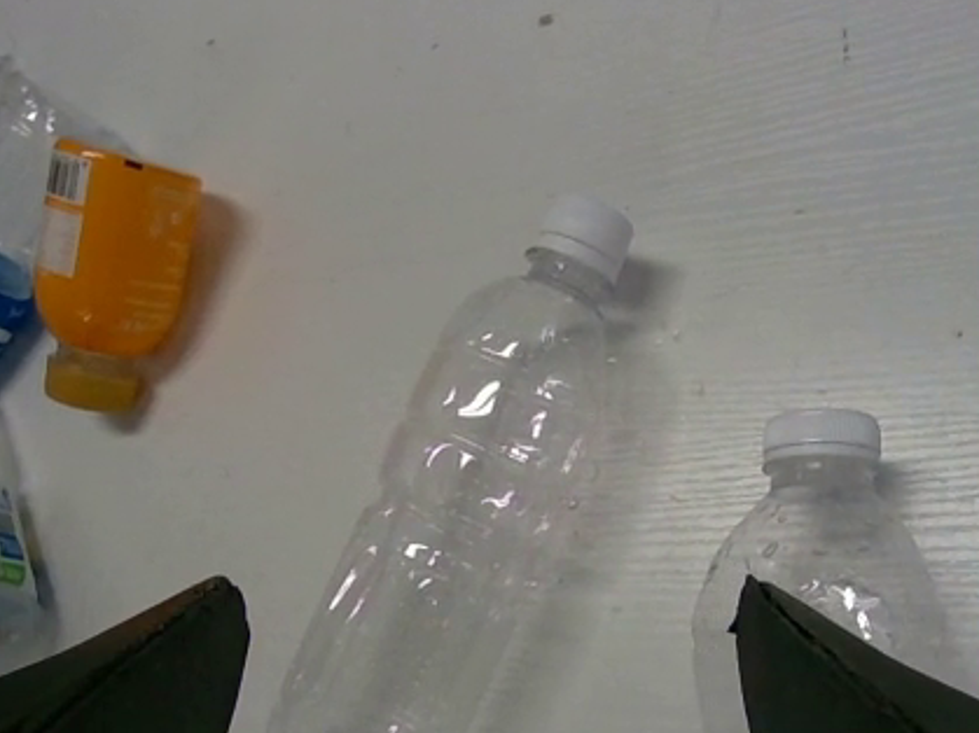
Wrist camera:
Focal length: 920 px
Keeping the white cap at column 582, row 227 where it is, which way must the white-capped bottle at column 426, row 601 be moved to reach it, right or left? right
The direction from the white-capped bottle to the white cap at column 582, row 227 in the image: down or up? up
